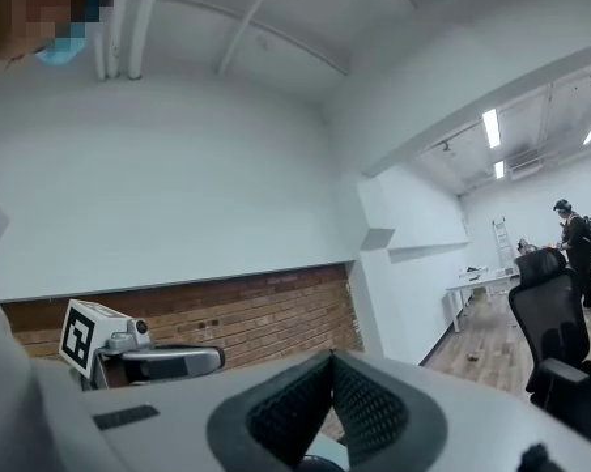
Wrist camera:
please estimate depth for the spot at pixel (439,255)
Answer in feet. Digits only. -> 10
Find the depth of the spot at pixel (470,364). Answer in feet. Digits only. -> 5
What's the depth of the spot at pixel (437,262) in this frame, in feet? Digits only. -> 10
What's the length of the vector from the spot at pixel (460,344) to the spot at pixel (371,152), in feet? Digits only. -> 9
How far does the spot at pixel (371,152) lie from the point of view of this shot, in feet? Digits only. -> 5
